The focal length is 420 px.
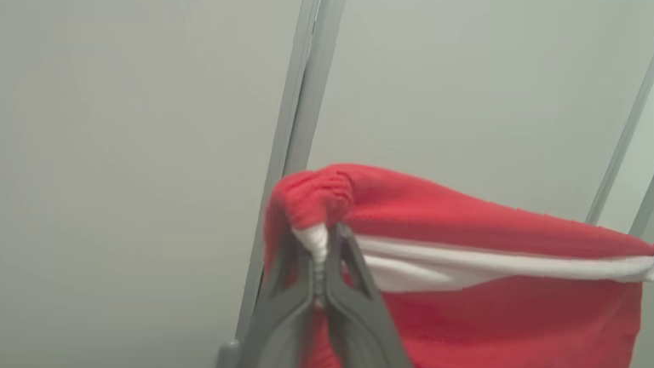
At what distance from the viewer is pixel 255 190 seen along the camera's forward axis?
666 millimetres

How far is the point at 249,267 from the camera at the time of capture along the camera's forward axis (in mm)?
703

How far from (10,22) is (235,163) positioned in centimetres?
31.6

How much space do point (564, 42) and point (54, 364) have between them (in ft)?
3.550

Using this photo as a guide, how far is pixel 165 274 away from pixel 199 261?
52mm

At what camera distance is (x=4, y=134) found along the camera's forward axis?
1.541ft

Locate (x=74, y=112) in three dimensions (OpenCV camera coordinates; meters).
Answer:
(-0.303, -0.086, 0.501)

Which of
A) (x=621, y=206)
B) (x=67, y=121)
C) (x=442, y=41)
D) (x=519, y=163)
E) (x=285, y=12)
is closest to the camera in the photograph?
(x=67, y=121)

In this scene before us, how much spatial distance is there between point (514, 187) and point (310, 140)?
0.538 m

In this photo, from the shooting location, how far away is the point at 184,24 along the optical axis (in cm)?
53.2

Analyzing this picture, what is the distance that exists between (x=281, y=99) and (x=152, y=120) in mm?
188

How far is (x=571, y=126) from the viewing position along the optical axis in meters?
0.990

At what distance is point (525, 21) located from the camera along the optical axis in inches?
32.03

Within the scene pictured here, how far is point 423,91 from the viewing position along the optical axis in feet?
2.489

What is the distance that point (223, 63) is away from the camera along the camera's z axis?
0.575m

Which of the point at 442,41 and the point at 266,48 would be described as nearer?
the point at 266,48

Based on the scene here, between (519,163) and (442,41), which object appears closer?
(442,41)

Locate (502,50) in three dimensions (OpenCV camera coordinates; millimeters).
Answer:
(339, -257, 813)

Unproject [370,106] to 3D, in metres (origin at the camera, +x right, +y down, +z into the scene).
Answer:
(0.073, -0.130, 0.721)

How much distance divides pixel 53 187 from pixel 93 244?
0.093m

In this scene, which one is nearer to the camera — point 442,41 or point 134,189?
point 134,189

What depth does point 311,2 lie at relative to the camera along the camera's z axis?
61.3 cm

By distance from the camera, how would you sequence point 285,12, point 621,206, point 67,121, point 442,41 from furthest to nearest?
point 621,206 > point 442,41 > point 285,12 > point 67,121
